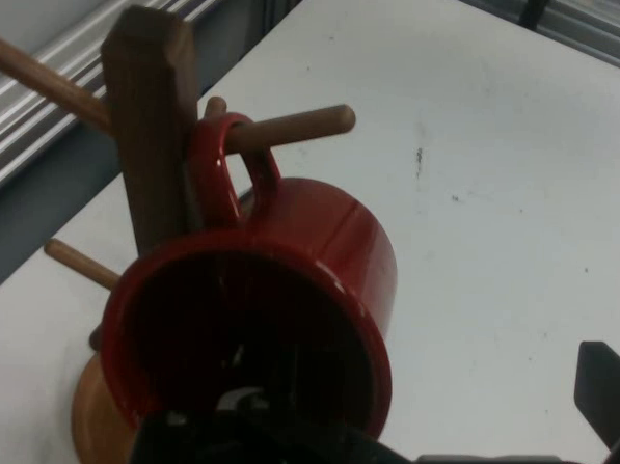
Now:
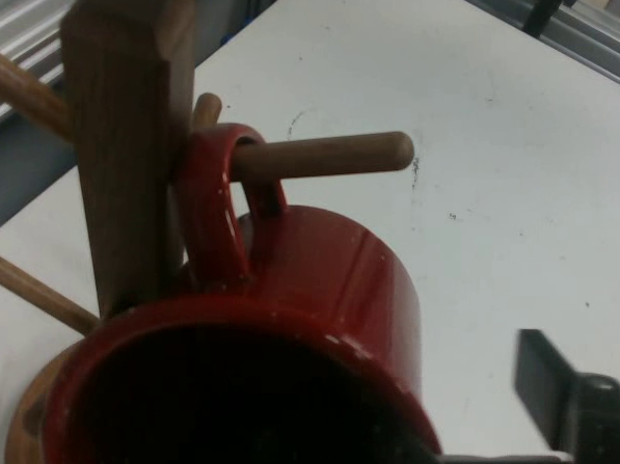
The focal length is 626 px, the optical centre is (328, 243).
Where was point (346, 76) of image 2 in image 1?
[350, 80]
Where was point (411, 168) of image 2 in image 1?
[414, 158]
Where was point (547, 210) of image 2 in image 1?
[545, 186]
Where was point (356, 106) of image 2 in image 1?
[361, 106]
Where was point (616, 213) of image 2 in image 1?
[612, 185]
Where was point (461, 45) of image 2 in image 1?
[457, 42]
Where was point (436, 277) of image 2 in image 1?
[442, 254]
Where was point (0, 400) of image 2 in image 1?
[63, 379]
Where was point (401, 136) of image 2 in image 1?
[345, 106]
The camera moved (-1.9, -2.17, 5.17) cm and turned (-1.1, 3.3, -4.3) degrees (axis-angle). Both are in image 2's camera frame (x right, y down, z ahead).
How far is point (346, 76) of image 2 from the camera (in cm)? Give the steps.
Same point in image 1: (350, 80)
Lens distortion: small
Without the rotation = (350, 80) rotated by (1.1, -3.3, 4.3) degrees = (327, 68)
Parallax in x = 327 − 346 = -19 px
Pixels from centre = 327 − 328 = -1 px
Depth = (focal length × move right − pixels from centre × move ahead) / parallax = (626 × (-1.9) − (-1) × 5.17) / (-19) = (-1189.4 − (-5.17)) / (-19) = -1184.23 / (-19) = 62.3 cm
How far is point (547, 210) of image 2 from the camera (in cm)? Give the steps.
Same point in image 1: (545, 186)
Lens distortion: small
Without the rotation = (545, 186) rotated by (1.1, -3.3, 4.3) degrees = (510, 190)
Parallax in x = 510 − 547 = -37 px
Pixels from centre = 510 − 328 = 182 px
Depth = (focal length × move right − pixels from centre × move ahead) / parallax = (626 × (-1.9) − 182 × 5.17) / (-37) = (-1189.4 − 940.94) / (-37) = -2130.34 / (-37) = 57.6 cm
